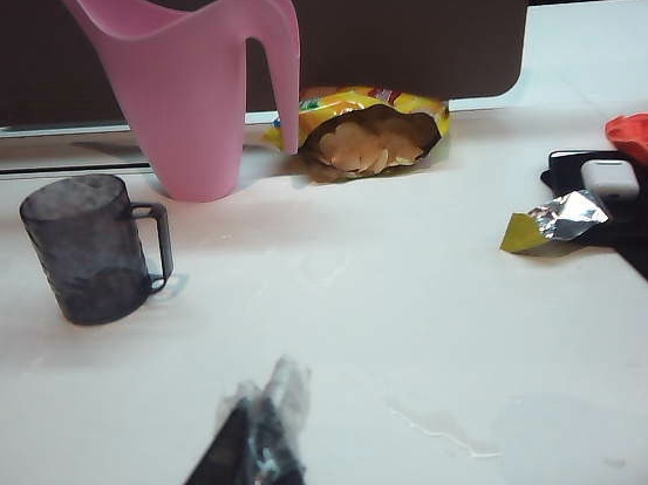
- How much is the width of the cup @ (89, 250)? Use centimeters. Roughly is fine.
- Approx. 10 cm
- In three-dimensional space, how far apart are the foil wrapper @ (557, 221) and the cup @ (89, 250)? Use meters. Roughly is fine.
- Approx. 0.37 m
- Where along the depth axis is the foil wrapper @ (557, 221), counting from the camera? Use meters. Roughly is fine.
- Approx. 0.45 m
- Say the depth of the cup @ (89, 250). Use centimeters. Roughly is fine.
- Approx. 39 cm
